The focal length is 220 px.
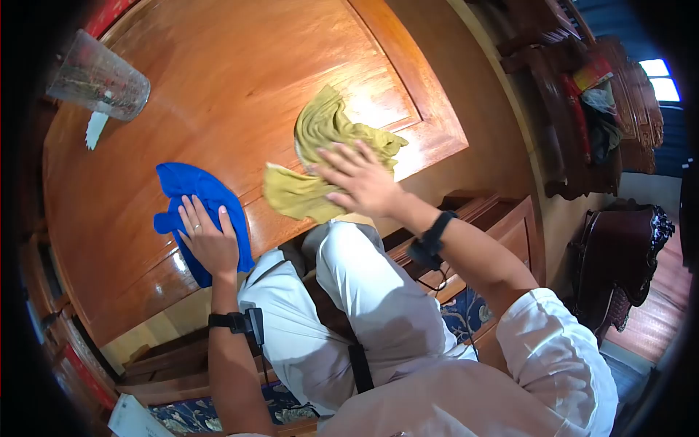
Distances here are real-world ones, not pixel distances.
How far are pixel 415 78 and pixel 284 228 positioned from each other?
1.379 ft

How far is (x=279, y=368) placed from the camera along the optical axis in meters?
0.379

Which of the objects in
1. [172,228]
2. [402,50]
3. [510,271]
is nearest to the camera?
[510,271]

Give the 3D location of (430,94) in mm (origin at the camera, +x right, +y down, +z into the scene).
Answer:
(164, -272, 428)

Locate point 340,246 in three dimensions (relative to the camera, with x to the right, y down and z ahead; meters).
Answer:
(-0.033, 0.059, 0.439)

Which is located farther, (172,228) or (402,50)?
(402,50)

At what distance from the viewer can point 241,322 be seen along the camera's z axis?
0.305 metres

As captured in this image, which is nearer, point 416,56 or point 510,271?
point 510,271

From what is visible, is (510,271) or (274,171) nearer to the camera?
(510,271)

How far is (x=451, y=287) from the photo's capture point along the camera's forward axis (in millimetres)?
563

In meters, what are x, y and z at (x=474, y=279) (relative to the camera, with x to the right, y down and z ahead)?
(0.173, 0.093, 0.289)

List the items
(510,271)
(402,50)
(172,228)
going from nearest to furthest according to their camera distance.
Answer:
1. (510,271)
2. (172,228)
3. (402,50)

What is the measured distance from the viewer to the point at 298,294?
0.523 metres

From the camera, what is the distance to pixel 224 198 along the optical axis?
0.356 meters

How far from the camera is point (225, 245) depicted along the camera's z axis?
0.337m

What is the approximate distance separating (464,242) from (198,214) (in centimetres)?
44.7

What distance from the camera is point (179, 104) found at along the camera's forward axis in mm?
312

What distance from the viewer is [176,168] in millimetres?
324

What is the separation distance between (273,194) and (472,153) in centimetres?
110.8

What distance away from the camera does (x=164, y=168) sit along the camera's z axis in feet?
1.051

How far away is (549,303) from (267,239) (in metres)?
0.454

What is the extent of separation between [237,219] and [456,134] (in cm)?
49.1

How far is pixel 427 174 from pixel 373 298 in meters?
0.795
